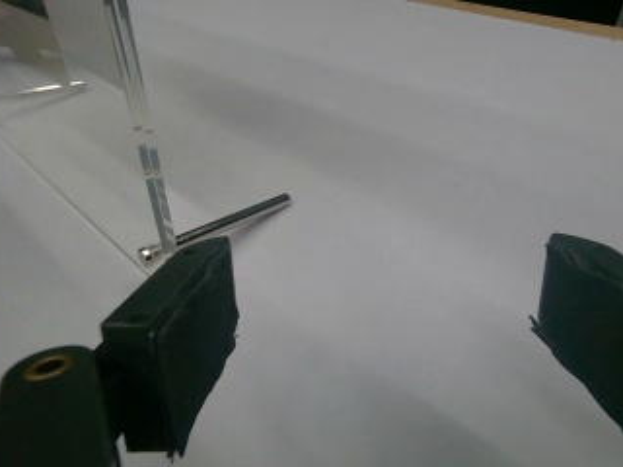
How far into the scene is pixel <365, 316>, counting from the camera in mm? ~153 millimetres
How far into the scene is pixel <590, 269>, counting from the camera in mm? ~74 millimetres
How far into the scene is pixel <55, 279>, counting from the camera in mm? ~183 millimetres
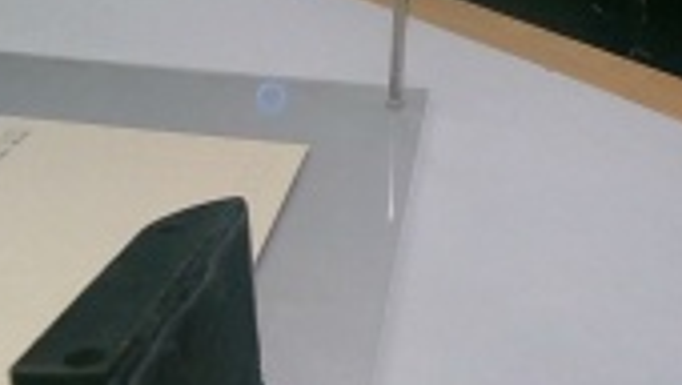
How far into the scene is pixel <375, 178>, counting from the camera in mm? ~355 millimetres
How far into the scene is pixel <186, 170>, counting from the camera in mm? ~358 millimetres
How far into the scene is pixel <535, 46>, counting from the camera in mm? ~551 millimetres
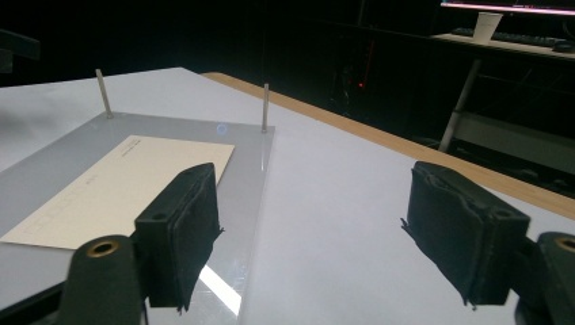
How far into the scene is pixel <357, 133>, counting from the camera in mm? ~494 millimetres
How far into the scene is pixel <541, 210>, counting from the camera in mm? ~307 millimetres
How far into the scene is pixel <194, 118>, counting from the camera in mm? ~436 millimetres
